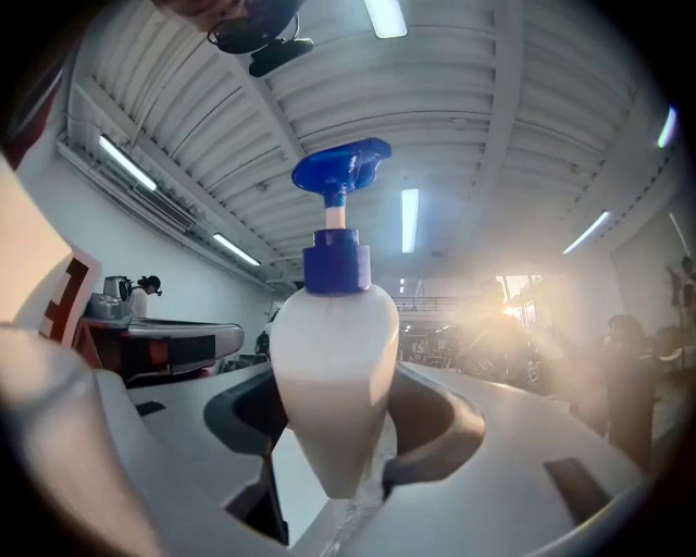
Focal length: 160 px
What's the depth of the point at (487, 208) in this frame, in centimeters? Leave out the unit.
163.9
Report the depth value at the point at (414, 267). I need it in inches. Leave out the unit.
128.1
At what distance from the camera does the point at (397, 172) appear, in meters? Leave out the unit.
1.520
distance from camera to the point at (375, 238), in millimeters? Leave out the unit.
2671
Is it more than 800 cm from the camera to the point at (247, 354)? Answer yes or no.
No
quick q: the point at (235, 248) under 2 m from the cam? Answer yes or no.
No
